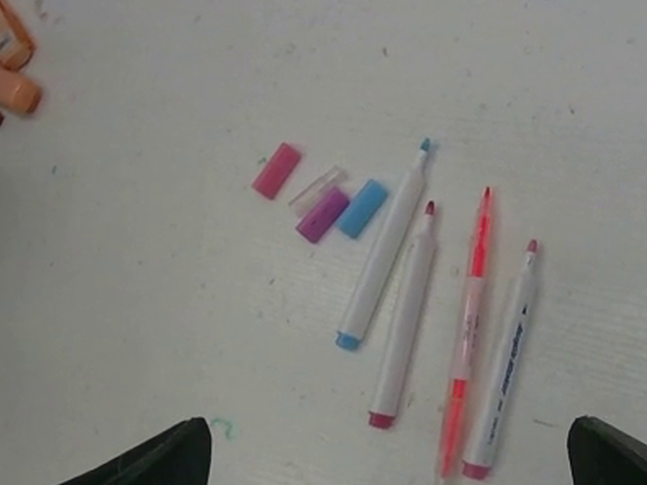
> With 6 cm more along my pointing direction, would I still be short of the pink pen near (477, 259)?
Yes
> In this image, is the purple cap near (333, 205) less than 40 cm from the tips of the fingers?
Yes
> do i go right to grab the blue cap near (372, 194)?
No
> left or right of the gripper, the pink pen near (477, 259)?
Right
> Where along the depth axis is the blue cap near (372, 194), counting from the camera? (in cm)
About 32.6 cm
